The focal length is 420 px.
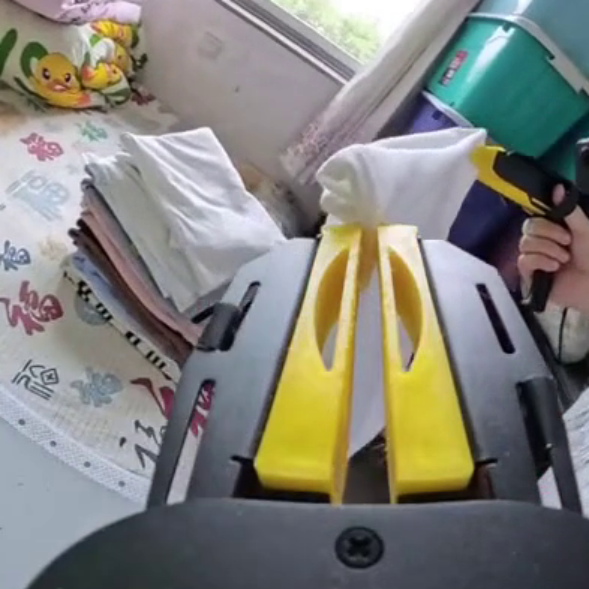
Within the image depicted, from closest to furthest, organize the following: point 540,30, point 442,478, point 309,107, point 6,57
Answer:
point 442,478
point 540,30
point 6,57
point 309,107

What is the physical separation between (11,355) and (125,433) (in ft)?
0.794

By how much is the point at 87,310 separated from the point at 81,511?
1.361 ft

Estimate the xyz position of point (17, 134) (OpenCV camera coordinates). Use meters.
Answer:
(-0.823, -0.414, 1.032)

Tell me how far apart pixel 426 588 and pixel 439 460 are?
0.93 inches

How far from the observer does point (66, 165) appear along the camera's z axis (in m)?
1.080

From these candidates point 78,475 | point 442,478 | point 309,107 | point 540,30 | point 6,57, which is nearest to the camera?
point 442,478

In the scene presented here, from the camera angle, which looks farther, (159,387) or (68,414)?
(159,387)

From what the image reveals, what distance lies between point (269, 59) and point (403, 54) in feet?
1.781

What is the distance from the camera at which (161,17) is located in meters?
1.439

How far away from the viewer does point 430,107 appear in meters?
1.147

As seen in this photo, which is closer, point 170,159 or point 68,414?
point 68,414

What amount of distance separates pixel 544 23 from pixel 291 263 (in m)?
1.193

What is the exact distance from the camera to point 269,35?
1.419 m

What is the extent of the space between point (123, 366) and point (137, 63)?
1.322m

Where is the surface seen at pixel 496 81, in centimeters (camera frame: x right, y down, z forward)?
(52.3, -55.1, 91.8)

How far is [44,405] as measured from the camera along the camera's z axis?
0.655m

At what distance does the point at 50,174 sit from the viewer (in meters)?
1.019

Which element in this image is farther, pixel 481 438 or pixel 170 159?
pixel 170 159

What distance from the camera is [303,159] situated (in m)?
1.538

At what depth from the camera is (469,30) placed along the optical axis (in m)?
1.094

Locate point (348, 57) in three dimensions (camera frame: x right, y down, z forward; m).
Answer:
(0.203, -0.984, 1.565)

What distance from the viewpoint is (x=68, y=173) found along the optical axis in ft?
3.499
